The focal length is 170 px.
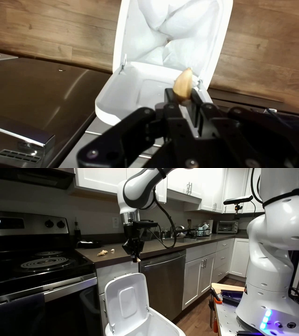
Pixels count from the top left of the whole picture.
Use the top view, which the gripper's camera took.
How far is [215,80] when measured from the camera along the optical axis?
3.597 ft

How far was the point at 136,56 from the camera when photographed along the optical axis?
648 mm

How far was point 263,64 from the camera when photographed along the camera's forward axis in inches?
41.35

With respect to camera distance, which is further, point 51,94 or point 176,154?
point 51,94

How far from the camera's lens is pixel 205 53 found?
0.55 metres

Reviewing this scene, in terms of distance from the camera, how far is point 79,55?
110.3 centimetres

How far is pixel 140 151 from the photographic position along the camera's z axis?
0.12 m

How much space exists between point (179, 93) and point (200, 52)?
46.1 centimetres

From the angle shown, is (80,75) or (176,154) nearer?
(176,154)

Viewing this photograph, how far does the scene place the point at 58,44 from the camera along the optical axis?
1.09 metres

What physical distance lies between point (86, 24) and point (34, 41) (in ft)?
1.22

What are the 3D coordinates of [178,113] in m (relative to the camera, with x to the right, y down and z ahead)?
(0.019, 0.020, 0.120)

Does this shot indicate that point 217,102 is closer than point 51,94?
No

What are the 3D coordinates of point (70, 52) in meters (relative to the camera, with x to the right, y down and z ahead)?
(-0.513, -0.208, 1.102)

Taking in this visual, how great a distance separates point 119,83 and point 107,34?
0.69m

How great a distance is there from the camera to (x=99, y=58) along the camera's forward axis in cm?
110.0

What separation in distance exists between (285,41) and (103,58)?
1.10m
